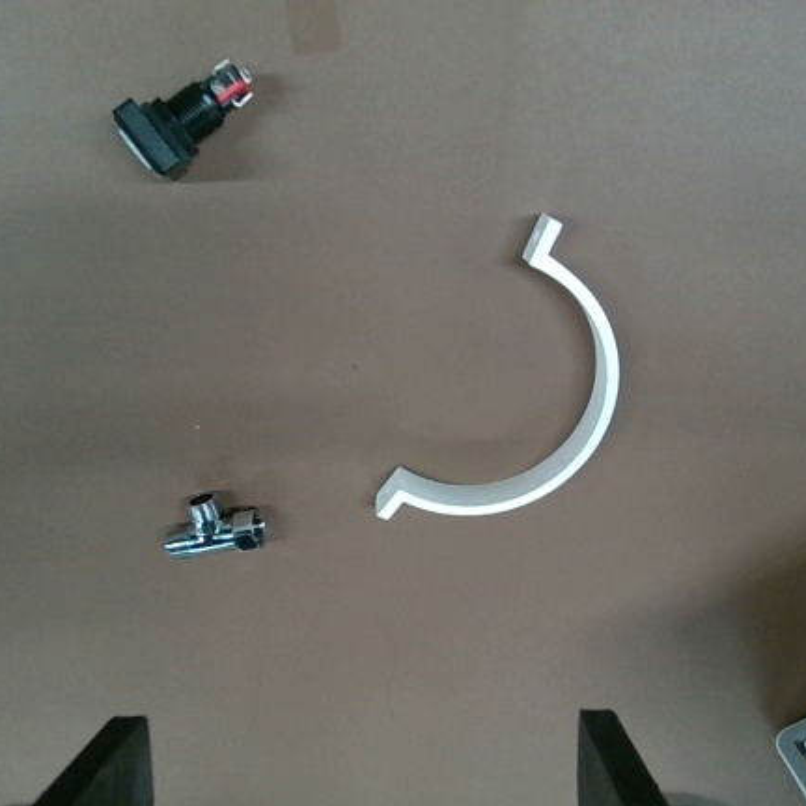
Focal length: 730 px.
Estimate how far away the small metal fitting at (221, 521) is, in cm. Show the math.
Actual span ≈ 5.4 cm
Edge pixels: (179, 526), (261, 518)
Span in the image = sqrt((261 - 179)^2 + (526 - 518)^2) = 82 px
Distance = focal length * actual span / span in the image = 730 * 5.4 / 82 = 48.1 cm
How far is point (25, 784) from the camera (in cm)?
53.9
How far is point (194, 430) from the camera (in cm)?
42.6
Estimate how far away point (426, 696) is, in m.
0.52
